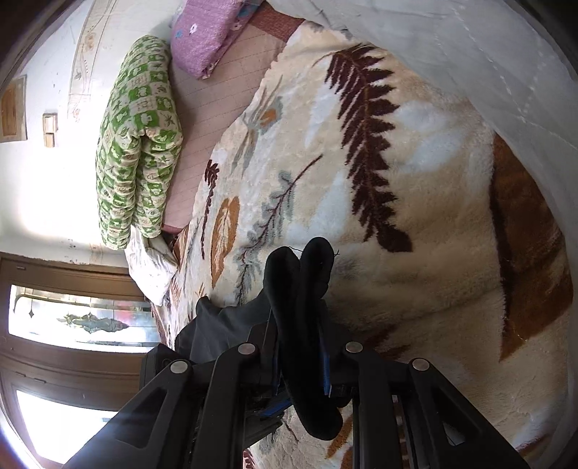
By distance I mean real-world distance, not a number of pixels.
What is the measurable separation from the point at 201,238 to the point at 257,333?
41.4 cm

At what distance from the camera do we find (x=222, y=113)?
1.183 feet

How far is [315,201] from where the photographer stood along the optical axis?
17.7cm

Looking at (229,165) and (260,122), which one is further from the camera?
(229,165)

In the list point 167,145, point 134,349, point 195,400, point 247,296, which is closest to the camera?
point 195,400

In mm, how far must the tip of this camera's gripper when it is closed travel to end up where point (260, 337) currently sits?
40

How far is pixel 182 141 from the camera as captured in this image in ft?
1.205

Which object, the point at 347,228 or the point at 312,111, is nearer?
the point at 347,228

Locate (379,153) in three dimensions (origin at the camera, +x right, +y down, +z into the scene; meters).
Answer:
(0.057, -0.063, 0.131)

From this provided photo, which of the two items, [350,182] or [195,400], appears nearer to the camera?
[195,400]

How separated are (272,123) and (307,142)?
0.100 metres

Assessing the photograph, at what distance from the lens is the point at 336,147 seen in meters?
0.162

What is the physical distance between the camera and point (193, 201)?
56.4 cm

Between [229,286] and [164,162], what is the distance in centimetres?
30.3

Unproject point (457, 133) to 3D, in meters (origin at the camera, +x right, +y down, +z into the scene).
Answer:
(0.091, -0.064, 0.086)

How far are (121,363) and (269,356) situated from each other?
1.521m

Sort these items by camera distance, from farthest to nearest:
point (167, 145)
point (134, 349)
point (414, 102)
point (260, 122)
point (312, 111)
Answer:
point (134, 349) → point (167, 145) → point (260, 122) → point (312, 111) → point (414, 102)

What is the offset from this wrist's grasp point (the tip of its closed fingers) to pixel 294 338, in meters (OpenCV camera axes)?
(-0.001, 0.004, -0.037)

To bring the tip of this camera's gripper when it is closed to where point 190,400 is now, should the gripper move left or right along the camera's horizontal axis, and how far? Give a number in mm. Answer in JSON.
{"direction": "left", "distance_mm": 38}

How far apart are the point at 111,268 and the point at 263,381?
5.567 ft

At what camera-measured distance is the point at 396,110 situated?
0.388ft

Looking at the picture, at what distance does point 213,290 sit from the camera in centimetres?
36.8

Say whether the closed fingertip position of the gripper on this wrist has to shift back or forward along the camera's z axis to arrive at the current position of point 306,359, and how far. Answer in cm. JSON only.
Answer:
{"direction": "back", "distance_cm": 4.0}

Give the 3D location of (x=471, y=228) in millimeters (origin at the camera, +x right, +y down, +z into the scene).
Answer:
(87, -9, 82)

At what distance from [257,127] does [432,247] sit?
29.3 centimetres

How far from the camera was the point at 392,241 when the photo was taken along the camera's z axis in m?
0.120

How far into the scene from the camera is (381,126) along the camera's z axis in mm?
129
